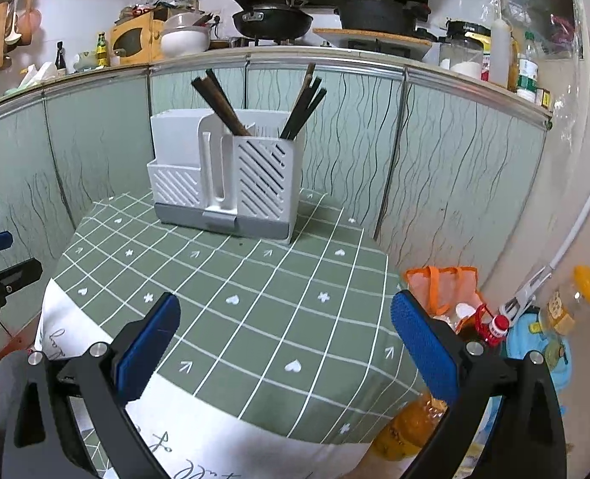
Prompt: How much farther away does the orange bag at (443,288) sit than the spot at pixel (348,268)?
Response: 25.4 cm.

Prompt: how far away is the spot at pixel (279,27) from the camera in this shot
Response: 72.1 cm.

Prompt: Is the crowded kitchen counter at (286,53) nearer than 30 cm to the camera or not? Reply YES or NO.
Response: NO.

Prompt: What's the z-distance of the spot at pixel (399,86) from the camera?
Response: 52.7 cm.

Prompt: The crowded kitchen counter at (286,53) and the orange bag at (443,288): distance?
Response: 76.5 cm.

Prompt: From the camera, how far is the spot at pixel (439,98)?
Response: 49.4 cm.

